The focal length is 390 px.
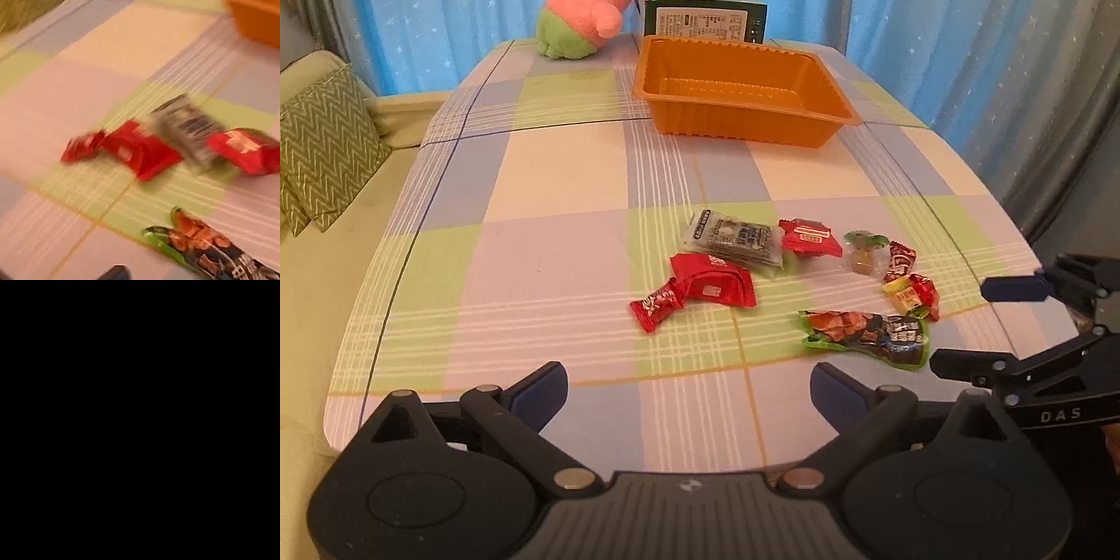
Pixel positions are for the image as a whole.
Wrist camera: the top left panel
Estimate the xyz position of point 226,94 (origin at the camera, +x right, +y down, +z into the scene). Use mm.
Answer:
(85, -46, 388)

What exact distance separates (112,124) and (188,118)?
8.0 cm

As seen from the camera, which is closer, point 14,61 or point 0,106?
point 0,106

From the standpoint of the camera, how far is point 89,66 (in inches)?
18.36

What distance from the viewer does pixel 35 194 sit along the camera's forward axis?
1.071ft

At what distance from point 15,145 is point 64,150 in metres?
0.058

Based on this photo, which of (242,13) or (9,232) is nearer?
(9,232)

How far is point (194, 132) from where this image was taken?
1.047ft

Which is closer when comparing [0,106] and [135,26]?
[0,106]

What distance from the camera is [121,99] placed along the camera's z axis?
1.327ft

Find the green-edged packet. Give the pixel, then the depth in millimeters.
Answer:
(238, 278), 219 millimeters

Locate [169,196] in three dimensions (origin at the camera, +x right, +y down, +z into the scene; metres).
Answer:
(0.022, 0.044, 0.302)

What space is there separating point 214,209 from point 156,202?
4.5 cm

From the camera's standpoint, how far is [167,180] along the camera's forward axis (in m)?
0.315

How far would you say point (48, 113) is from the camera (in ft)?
1.338

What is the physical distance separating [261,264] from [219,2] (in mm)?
436

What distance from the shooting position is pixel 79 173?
13.21 inches

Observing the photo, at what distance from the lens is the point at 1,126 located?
405 millimetres
